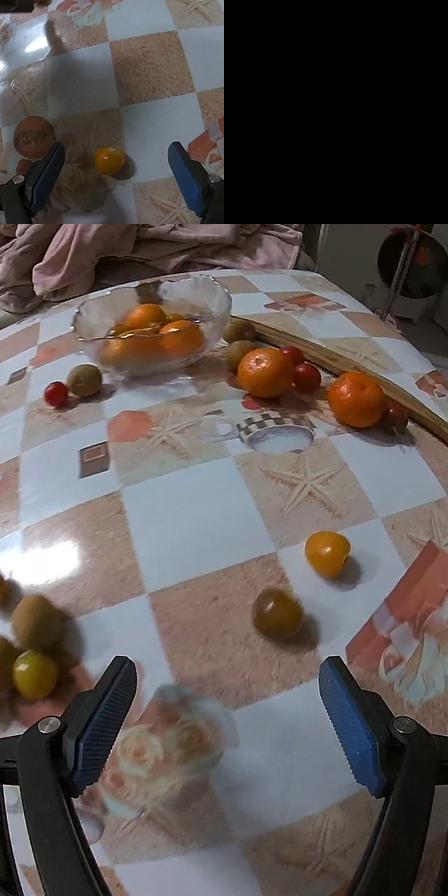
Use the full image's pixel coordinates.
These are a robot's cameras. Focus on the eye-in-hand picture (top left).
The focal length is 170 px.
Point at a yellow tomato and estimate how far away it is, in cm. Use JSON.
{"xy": [109, 160], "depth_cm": 11.6}
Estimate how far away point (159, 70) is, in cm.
14.1
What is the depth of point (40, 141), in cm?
14.5
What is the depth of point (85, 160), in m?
0.134
